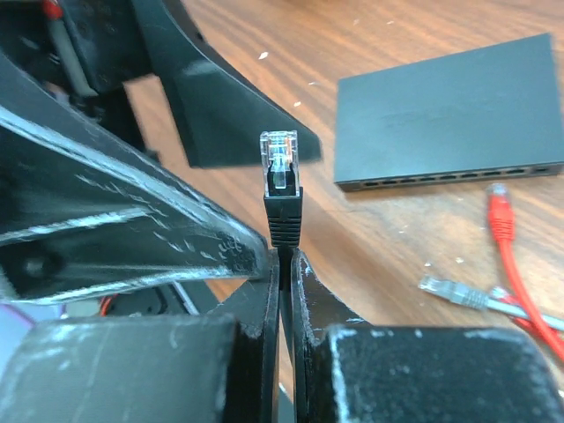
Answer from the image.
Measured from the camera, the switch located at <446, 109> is 261 mm away.
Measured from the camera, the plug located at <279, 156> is 111 mm away.
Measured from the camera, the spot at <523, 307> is 213 mm away.
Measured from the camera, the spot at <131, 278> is 107 mm away.
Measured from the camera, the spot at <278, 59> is 384 mm away.
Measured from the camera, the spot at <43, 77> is 135 mm away.
